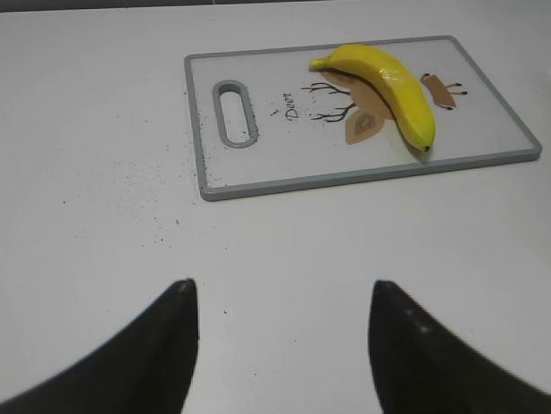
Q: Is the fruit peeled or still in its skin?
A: It is still in its skin.
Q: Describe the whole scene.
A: A light cutting board with a grey rim and a slot-shaped handle hole sits on a plain white surface. A yellow banana lies across its right side, partly covering a brown and black printed design. Two dark, blurry gripper fingers reach in from the bottom edge, and the rest of the surface is mostly empty.
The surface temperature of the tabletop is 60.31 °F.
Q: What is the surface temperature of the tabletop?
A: 60.31 °F
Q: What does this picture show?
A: It shows a yellow banana lying on a grey-edged cutting board on a white surface, with two dark gripper fingers at the bottom.
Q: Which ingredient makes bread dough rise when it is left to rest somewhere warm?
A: Yeast
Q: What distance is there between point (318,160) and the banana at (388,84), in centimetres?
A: 12 cm
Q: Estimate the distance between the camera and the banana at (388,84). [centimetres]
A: 47 cm
